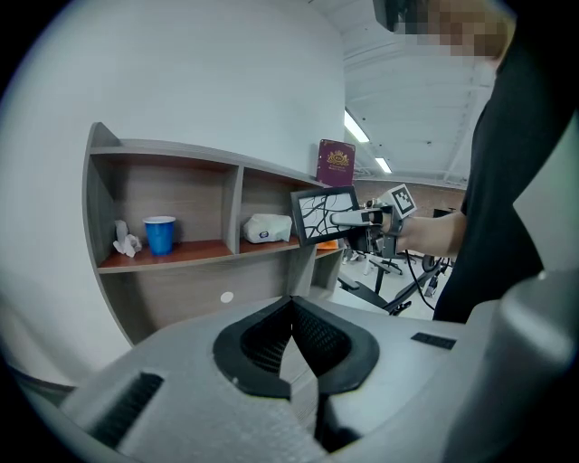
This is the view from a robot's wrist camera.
What depth does the camera see the surface at (373, 179) at?
[A] 4259 mm [B] 2196 mm [C] 1132 mm
Answer:
[A] 4259 mm
camera to the surface at (382, 305) distance pls
[A] 952 mm [B] 1479 mm
Answer:
[A] 952 mm
Along the viewing direction, how far away is the surface at (253, 251)?
[A] 2091 mm [B] 632 mm [C] 347 mm [D] 1149 mm
Answer:
[C] 347 mm
Find which of the surface at (266, 268) and the surface at (285, 222) lies farther from the camera.
[A] the surface at (285, 222) [B] the surface at (266, 268)
Answer:
[B] the surface at (266, 268)
Camera distance of the surface at (280, 103)?
[A] 418 mm [B] 262 mm
Answer:
[A] 418 mm
Estimate the true distance between the surface at (285, 222) and the surface at (382, 305).
[A] 113 mm [B] 1185 mm [C] 247 mm [D] 541 mm
Answer:
[B] 1185 mm
how far away is the surface at (358, 259) from the camera in this shot
[A] 3290 mm [B] 5598 mm
Answer:
[A] 3290 mm
